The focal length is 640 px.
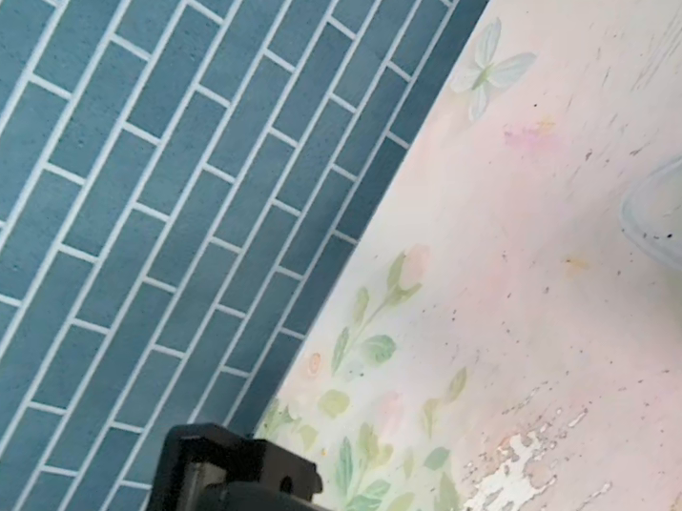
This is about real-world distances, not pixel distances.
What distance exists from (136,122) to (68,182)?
0.081 m

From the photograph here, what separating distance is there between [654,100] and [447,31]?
0.339 m

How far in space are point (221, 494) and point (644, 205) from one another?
35.3 centimetres

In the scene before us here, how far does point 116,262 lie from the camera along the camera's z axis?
693 millimetres

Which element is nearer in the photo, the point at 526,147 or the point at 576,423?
the point at 576,423

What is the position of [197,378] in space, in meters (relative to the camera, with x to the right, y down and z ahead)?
(-0.153, 0.130, 0.770)

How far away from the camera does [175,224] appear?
70.0 centimetres

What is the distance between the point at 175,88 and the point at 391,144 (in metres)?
0.243

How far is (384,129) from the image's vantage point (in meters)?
0.746

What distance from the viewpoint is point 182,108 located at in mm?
664

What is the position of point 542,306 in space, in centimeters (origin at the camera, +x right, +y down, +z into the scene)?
(15.2, 3.6, 46.4)

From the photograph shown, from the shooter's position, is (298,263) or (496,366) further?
(298,263)

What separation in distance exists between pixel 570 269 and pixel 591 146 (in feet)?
0.314

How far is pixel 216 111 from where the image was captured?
67.5cm

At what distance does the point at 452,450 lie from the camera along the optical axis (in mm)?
489

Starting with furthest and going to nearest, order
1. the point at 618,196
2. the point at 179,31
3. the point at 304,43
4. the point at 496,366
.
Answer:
the point at 304,43 → the point at 179,31 → the point at 496,366 → the point at 618,196

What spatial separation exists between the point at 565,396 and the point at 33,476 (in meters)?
0.578

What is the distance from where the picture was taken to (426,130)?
679mm

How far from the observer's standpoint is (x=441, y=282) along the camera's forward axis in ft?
1.872

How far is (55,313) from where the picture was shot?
0.691m

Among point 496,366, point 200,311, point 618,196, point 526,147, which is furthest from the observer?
point 200,311

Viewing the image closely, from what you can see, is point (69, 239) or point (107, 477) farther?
point (107, 477)

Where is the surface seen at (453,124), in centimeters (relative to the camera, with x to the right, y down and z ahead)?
(11.9, -12.5, 64.4)
